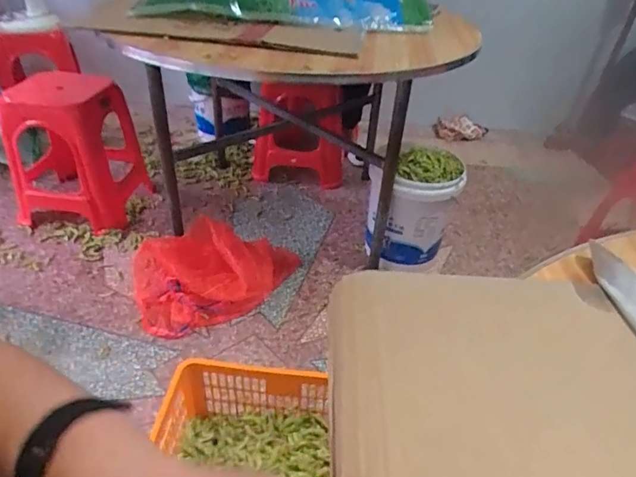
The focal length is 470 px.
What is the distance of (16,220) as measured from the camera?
6.225 ft

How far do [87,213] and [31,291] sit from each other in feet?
1.054

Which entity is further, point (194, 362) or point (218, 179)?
point (218, 179)

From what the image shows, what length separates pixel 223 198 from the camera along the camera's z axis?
2.119m

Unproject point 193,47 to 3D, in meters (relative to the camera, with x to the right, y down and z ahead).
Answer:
(-0.291, -0.446, 1.086)

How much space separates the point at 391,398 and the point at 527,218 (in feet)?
5.685

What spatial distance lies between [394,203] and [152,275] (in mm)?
822

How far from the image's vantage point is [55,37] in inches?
80.47

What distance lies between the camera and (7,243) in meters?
1.652

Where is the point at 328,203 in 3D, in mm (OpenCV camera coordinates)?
(47, -152, 2027)

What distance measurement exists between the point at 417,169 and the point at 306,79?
1.944 feet

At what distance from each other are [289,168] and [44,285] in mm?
1062

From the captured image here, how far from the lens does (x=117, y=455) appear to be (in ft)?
0.770

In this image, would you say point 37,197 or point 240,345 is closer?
point 240,345

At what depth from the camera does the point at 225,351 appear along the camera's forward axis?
1.334 m

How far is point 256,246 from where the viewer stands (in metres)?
1.591

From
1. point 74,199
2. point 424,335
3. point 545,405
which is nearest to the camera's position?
point 545,405

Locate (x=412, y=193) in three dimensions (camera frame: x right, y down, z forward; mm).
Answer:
(291, -140, 1431)

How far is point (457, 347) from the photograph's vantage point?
1.277 ft

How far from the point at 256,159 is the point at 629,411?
6.137 feet

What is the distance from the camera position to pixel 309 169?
2085 mm

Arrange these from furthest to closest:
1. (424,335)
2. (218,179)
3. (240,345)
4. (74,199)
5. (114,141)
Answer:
(114,141) > (218,179) > (74,199) > (240,345) > (424,335)
